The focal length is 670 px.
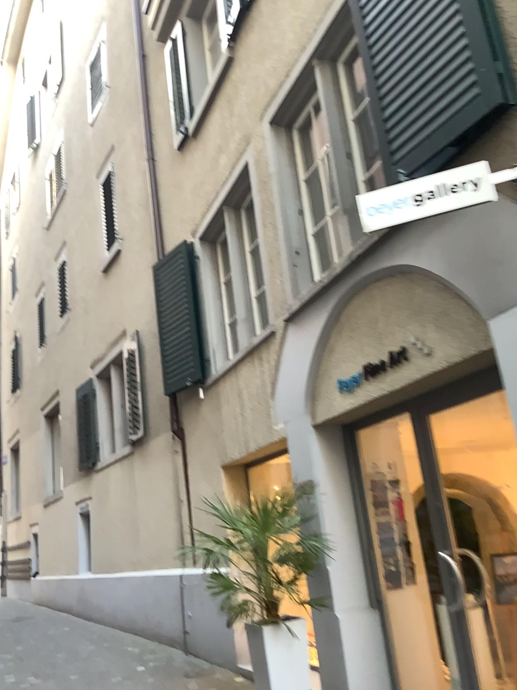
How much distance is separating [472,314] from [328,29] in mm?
2633

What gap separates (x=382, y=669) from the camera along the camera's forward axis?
447cm

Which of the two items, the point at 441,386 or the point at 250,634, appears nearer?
the point at 441,386

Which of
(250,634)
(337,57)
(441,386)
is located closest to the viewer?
(441,386)

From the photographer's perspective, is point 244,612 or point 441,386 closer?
point 441,386

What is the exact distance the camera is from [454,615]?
12.4 ft

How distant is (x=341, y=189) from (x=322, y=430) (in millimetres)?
1712

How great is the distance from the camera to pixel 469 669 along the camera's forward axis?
367 cm

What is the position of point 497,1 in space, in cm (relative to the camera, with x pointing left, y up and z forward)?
(-106, 153, 297)

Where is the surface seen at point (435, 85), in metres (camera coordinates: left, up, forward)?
(-0.83, 1.22, 3.16)

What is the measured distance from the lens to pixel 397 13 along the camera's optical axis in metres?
3.41

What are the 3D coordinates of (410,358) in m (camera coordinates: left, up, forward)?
(-0.84, -0.08, 3.74)

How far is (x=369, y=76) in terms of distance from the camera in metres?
3.66

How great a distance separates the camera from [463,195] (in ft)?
9.34

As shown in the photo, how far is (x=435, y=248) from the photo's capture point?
3471 millimetres

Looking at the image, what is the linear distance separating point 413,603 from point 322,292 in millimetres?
2231

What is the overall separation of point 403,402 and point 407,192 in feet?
4.79

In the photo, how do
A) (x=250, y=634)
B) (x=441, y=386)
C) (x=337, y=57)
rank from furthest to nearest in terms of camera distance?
(x=337, y=57) → (x=250, y=634) → (x=441, y=386)

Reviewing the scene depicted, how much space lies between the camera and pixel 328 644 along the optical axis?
4.38 metres

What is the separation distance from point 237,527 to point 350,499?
810 mm

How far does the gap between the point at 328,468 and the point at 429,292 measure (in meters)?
1.64

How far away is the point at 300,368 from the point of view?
190 inches
